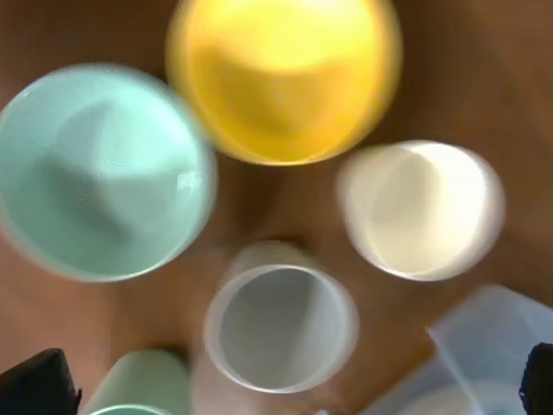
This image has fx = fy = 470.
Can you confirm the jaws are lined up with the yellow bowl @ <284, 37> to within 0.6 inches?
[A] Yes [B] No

B

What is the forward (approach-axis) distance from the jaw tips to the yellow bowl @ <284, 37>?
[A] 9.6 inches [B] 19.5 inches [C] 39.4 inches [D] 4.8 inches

A

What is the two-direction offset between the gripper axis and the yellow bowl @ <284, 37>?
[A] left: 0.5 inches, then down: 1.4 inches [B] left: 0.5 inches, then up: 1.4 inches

B

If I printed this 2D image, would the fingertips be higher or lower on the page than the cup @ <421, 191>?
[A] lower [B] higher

A

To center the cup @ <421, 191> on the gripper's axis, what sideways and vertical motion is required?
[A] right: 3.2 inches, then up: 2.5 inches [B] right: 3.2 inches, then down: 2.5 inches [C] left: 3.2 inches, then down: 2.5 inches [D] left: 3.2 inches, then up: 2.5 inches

B

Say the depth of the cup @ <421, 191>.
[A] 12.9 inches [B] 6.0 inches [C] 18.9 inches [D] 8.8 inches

A

